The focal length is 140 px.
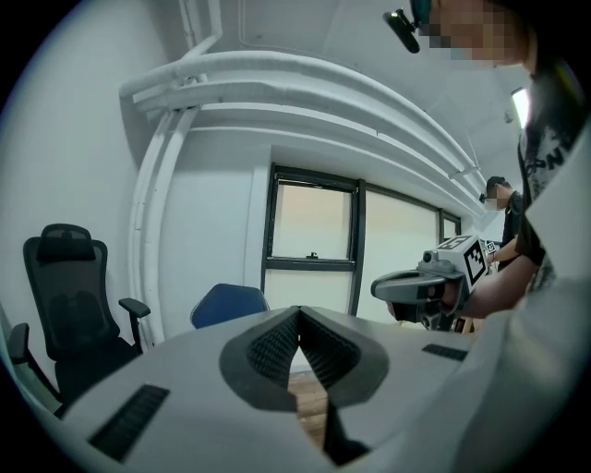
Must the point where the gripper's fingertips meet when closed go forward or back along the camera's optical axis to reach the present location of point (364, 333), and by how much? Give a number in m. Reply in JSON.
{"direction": "back", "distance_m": 0.048}

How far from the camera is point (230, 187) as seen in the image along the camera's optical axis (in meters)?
0.876

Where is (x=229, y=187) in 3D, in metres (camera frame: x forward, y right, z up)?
(0.875, -0.458, 0.336)

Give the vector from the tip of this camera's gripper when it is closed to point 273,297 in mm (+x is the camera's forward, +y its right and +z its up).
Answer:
(1107, -215, -510)

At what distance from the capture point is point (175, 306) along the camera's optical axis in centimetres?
77.9

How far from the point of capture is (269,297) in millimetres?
1209

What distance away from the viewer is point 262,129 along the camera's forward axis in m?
0.920

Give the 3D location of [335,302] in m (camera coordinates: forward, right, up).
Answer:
(1.323, 0.402, -0.673)

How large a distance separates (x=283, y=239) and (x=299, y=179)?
1.878ft

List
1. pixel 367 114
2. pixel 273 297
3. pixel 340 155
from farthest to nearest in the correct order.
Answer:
pixel 273 297 > pixel 340 155 > pixel 367 114

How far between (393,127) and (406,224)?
1.230 m

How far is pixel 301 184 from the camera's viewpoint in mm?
1242

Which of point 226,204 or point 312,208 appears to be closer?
point 226,204

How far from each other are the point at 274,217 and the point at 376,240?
1.114m

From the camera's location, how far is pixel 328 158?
1.045 metres

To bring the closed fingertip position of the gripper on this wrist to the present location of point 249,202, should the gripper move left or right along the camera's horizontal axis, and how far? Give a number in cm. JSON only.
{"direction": "left", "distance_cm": 31.6}

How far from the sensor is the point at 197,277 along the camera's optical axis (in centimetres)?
82.0

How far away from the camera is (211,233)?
849mm

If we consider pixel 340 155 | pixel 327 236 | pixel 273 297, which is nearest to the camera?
pixel 340 155

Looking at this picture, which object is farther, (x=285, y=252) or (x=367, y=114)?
(x=285, y=252)

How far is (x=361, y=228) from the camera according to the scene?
1.292 meters

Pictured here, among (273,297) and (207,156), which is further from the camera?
(273,297)

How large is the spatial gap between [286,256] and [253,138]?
1.028m

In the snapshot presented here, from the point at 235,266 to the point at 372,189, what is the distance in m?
1.534

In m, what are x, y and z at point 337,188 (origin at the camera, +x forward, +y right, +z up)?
(1.304, 0.405, 0.473)

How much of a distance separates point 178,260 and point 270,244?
0.725m

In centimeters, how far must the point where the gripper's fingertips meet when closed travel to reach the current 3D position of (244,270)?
85.7
